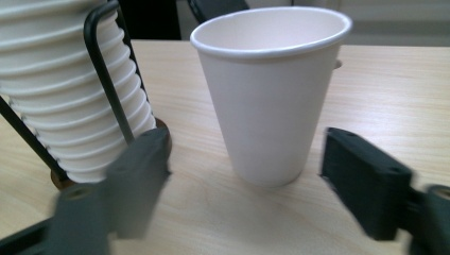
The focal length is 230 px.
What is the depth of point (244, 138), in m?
0.147
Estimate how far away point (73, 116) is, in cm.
14.7
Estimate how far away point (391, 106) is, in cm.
23.7
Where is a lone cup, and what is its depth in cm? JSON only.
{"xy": [271, 90], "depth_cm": 11.7}
